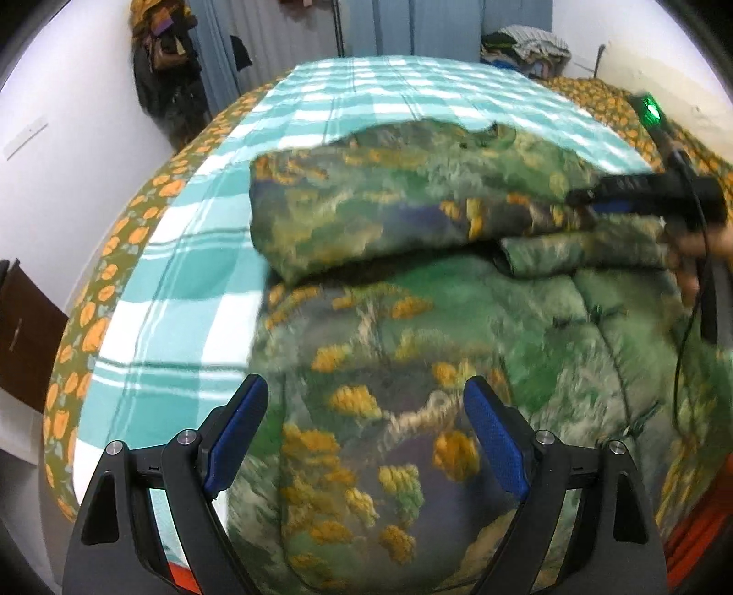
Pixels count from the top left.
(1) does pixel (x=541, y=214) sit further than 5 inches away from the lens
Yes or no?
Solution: Yes
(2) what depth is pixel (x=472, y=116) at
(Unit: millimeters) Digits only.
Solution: 494
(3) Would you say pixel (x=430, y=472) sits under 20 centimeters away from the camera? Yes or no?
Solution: Yes
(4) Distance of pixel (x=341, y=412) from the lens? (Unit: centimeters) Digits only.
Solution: 14
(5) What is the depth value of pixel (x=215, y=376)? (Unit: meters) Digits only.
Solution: 0.20
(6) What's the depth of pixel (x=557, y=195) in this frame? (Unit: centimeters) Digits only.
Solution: 21
